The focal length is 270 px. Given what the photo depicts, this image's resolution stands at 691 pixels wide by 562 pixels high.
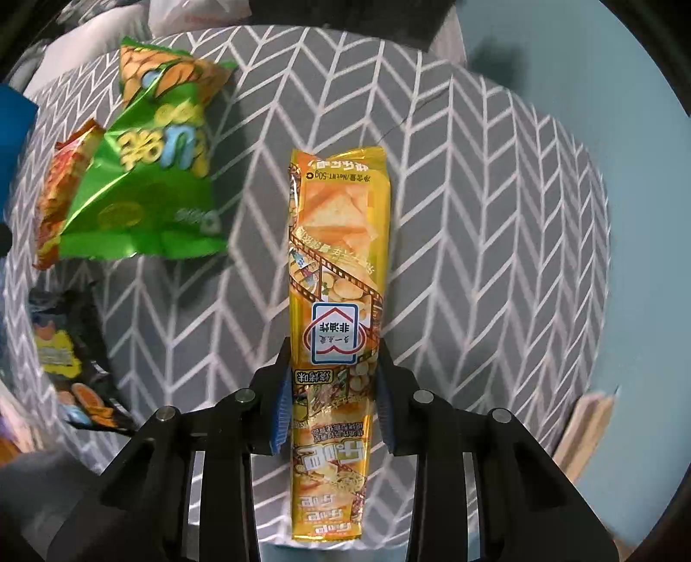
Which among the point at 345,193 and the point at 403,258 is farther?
the point at 403,258

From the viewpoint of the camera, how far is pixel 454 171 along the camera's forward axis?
0.399ft

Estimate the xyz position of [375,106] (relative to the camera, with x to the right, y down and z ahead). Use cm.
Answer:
(2.1, -9.2, 11.8)

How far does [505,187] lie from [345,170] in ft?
0.320

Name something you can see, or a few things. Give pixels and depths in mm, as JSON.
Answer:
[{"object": "long yellow snack pack", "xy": [339, 277], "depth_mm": 98}]

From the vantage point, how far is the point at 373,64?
11.7 cm

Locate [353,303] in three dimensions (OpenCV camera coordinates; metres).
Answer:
(0.007, 0.009, 0.098)

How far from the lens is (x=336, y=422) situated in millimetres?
96

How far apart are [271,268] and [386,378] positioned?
2.65 inches

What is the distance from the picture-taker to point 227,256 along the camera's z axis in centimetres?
11.4

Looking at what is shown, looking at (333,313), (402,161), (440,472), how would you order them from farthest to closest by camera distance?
1. (402,161)
2. (333,313)
3. (440,472)

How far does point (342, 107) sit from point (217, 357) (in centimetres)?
14.0

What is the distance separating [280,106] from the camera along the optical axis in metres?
0.115

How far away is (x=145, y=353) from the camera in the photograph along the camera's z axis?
0.362 feet

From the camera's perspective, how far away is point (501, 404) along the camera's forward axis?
12.5 centimetres

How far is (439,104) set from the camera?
0.395 feet

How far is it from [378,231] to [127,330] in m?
0.137

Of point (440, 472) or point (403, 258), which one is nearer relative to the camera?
point (440, 472)
